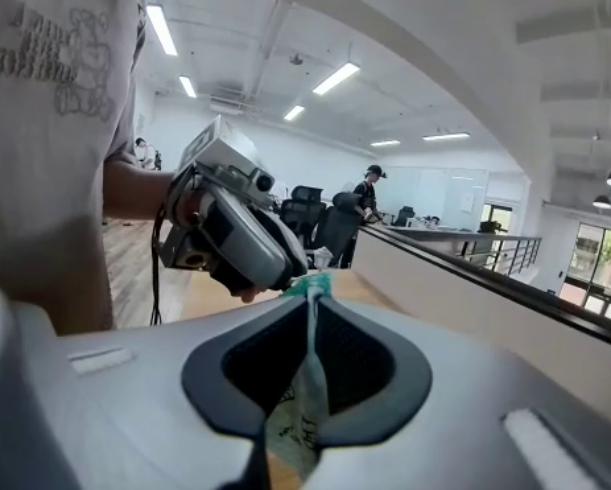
which nearer the point at (248, 53) or the point at (445, 180) - the point at (248, 53)
the point at (479, 69) z distance from camera - 3.0 ft
the point at (292, 167) range from camera - 19.7 ft
the point at (297, 128) range from camera - 18.5 ft
